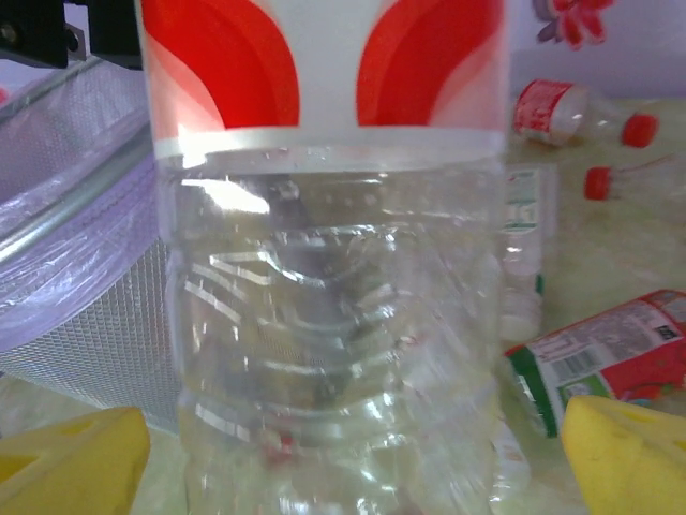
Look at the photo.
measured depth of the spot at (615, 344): 10.0 in.
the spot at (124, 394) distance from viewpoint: 10.0 in.
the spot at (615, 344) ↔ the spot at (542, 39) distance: 15.8 in.
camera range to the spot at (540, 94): 17.2 in.
